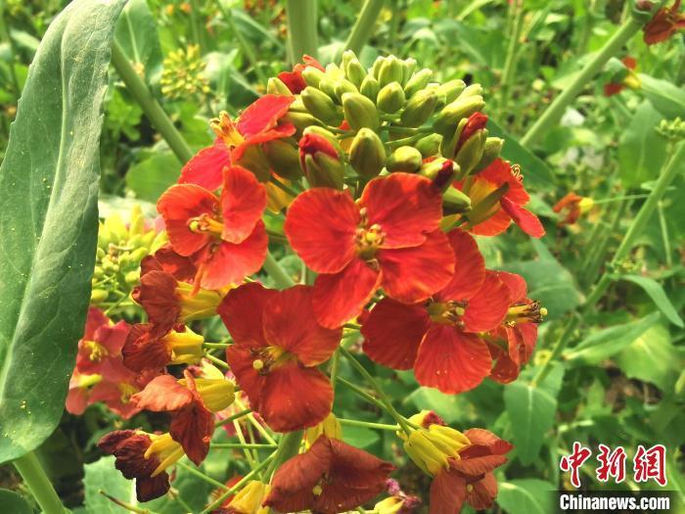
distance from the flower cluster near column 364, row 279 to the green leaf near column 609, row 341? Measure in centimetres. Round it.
It's about 15cm.
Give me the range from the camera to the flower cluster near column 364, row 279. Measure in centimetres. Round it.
It's 14cm away.
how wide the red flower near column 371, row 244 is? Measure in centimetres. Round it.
Best guess: 2cm.
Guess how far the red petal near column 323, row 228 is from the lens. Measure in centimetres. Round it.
It's about 15cm away.
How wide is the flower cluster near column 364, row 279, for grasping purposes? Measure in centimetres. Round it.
Around 6cm across.
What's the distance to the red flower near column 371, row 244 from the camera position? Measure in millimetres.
Looks like 146mm.
